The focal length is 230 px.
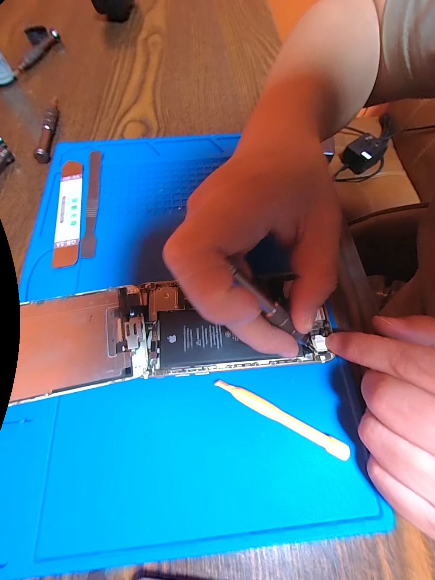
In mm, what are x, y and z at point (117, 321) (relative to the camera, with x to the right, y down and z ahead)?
(-67, 21, 156)

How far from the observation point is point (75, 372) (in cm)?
14.3

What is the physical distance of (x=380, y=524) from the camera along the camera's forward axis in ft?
0.401

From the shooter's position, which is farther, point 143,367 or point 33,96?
point 33,96

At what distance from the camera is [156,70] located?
297 mm

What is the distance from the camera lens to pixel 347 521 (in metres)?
0.124

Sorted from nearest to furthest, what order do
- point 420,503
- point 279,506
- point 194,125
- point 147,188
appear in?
point 420,503 < point 279,506 < point 147,188 < point 194,125

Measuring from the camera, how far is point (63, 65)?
305 millimetres

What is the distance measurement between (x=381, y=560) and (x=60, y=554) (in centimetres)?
16.5

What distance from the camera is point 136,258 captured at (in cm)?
18.2

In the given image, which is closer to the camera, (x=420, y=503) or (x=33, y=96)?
(x=420, y=503)

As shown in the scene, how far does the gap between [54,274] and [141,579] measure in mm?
188

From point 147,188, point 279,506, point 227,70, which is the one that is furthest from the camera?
point 227,70

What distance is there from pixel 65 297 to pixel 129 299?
43 millimetres

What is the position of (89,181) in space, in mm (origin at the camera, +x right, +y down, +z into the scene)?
(-120, -102, 217)

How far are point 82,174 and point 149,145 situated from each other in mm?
73

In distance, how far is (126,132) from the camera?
0.253 meters

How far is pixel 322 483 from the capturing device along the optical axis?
0.136 metres

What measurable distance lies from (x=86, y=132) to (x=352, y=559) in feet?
1.321

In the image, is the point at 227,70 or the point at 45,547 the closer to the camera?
the point at 45,547

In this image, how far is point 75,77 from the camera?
293 millimetres

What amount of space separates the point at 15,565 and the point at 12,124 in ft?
1.198

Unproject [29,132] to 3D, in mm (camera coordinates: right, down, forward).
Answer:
(-199, -167, 245)
